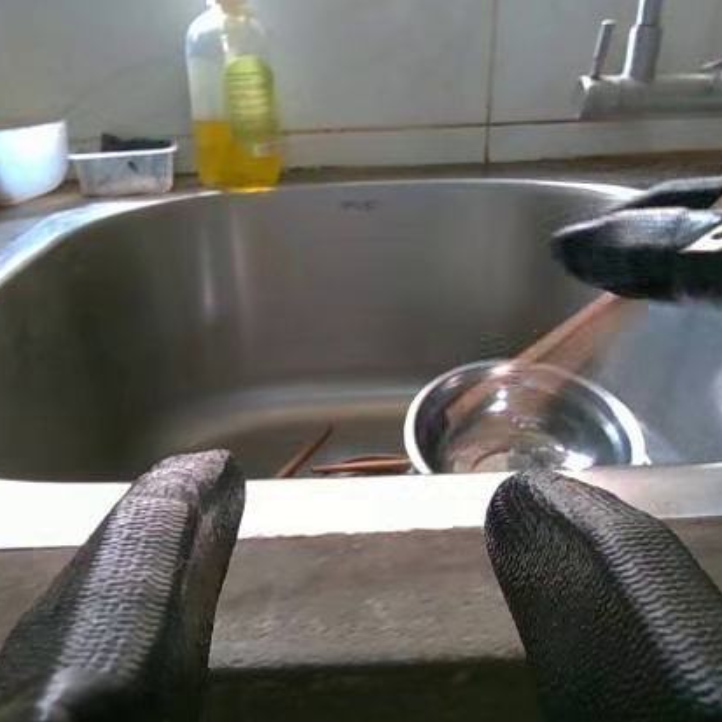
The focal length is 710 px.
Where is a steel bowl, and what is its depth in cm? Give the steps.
Location: (490, 415)
Endpoints: (405, 418), (629, 412)
Size in pixels = sqrt((629 - 405)^2 + (418 - 412)^2) = 224 px
Real size ≈ 15.6 cm
Depth = focal length * real size / size in pixels = 710 * 15.6 / 224 = 49.4 cm
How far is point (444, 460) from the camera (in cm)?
50.5
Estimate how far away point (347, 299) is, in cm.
61.3
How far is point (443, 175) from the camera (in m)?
0.59
